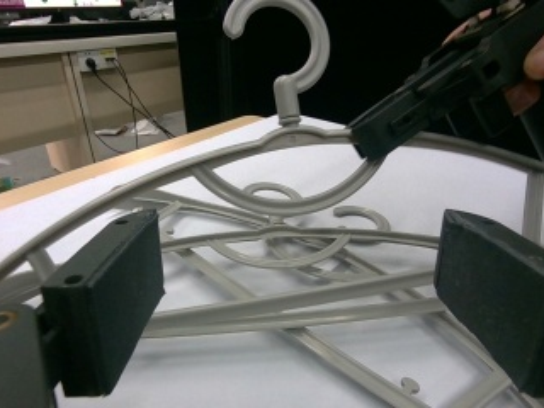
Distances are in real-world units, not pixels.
Calculate the distance from pixel (430, 328) to pixel (527, 286).
Answer:
approximately 21.1 cm
depth check: pixel (430, 328) vs pixel (330, 218), which is farther
Answer:
pixel (330, 218)
What depth does the camera see pixel (77, 308) at?
Answer:
approximately 6.4 cm
How much greater is the camera distance to pixel (199, 48) than to pixel (527, 286)?
Answer:
approximately 127.3 cm
Find how much deeper pixel (277, 221) is than pixel (148, 286) in this image.
Answer:
approximately 28.3 cm
